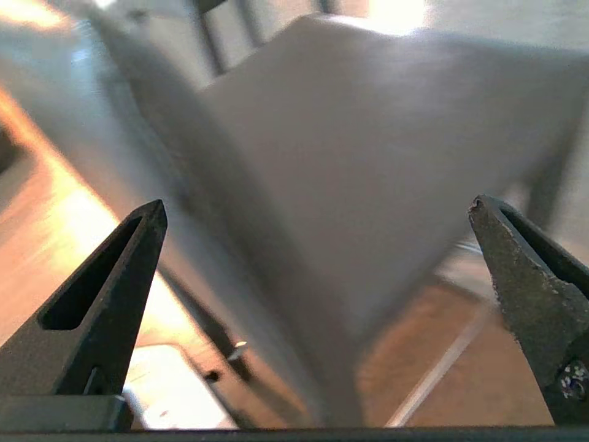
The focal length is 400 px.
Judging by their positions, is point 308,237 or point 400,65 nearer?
point 308,237

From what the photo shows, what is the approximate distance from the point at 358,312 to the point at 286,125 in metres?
0.228

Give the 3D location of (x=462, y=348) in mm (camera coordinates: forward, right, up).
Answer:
(755, 323, -245)

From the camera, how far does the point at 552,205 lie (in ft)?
1.623

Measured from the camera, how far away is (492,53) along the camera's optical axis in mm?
392

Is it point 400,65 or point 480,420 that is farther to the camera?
point 480,420

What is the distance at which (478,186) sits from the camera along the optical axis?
31.3 cm

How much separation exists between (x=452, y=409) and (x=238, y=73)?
26.36 inches

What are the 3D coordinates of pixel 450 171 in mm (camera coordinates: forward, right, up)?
(325, 128, 41)

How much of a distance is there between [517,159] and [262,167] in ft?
0.736

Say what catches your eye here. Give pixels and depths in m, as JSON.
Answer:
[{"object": "blurred stool", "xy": [324, 141], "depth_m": 0.388}]

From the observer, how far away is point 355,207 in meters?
0.327

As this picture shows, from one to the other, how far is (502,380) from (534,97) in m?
0.567

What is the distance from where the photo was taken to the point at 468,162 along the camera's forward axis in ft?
1.069

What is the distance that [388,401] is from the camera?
73.9 centimetres

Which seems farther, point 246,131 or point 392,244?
point 246,131

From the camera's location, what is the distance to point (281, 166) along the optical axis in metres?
0.382

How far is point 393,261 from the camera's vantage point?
0.940ft
